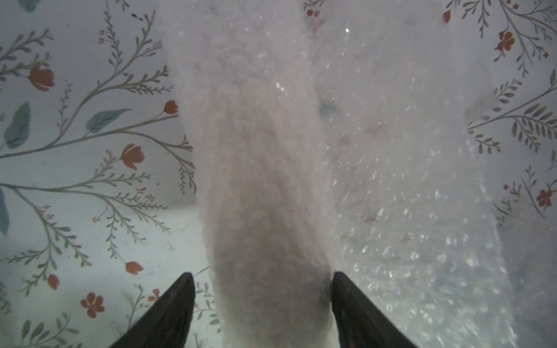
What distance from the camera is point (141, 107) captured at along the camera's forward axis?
0.421ft

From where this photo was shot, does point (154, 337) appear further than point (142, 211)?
No

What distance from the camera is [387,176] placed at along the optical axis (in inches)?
5.23

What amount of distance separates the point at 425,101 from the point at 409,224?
7.9 cm

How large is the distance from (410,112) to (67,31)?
0.752ft

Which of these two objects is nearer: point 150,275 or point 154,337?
point 154,337

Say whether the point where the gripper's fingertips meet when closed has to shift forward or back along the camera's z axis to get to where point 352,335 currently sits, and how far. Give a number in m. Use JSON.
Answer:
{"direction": "back", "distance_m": 0.019}

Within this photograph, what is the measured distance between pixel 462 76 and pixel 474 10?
0.130 feet

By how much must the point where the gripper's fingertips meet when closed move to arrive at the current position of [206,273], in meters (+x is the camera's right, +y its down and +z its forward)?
(-0.040, 0.015, 0.041)

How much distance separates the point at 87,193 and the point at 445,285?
257mm

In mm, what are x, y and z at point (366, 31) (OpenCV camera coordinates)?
(66, -86, 127)

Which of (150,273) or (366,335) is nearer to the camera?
(366,335)

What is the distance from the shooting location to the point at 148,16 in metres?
0.124

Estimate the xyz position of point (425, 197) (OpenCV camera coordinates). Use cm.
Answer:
(11.1, 1.6, 13.4)

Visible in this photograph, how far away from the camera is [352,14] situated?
12.6 centimetres

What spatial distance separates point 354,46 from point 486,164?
118 mm

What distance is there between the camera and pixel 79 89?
0.416ft

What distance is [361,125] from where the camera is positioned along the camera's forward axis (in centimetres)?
13.0

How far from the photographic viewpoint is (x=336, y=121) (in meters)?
0.130

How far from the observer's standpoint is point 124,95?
5.02 inches

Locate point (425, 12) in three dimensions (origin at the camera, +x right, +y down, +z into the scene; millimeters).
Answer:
(105, -97, 126)

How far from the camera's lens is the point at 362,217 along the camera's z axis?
13.4cm

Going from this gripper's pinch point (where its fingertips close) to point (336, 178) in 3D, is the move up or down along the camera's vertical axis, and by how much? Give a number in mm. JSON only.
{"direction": "up", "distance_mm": 46}

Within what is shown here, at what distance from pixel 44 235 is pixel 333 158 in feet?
0.667

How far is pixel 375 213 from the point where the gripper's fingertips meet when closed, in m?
0.089
